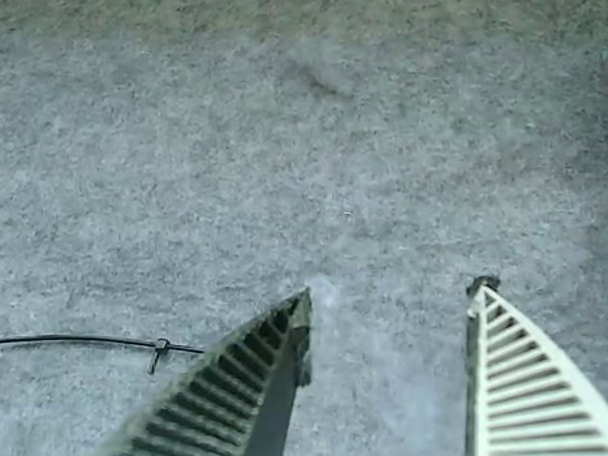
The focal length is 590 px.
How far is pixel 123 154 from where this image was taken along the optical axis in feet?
0.894

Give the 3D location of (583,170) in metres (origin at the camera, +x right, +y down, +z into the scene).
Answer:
(0.114, -0.024, 0.235)

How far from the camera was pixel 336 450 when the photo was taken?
0.208 metres

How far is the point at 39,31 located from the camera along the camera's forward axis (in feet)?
1.021

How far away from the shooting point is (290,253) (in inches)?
9.46

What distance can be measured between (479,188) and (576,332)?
6.7 centimetres

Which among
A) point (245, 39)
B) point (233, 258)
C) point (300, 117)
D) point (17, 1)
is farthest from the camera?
point (17, 1)

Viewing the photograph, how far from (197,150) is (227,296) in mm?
71

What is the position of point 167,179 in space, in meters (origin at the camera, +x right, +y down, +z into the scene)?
(-0.061, -0.022, 0.264)

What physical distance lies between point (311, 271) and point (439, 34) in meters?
0.129

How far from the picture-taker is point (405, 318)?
0.223m

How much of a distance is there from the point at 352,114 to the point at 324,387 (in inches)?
4.71

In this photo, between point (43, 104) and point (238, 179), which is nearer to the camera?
point (238, 179)

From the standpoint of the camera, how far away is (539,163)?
23.9cm

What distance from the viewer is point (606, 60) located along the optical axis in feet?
0.833

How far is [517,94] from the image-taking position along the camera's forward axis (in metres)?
0.254

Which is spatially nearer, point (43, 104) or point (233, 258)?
point (233, 258)

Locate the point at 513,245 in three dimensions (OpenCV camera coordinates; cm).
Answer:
(8.2, 0.7, 22.7)

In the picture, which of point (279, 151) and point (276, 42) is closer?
point (279, 151)

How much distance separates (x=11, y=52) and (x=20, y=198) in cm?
8.8

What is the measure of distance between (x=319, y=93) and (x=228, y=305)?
4.16 inches

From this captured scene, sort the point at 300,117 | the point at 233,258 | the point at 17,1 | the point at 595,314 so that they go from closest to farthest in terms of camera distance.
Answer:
the point at 595,314 → the point at 233,258 → the point at 300,117 → the point at 17,1

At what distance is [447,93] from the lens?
0.259 meters
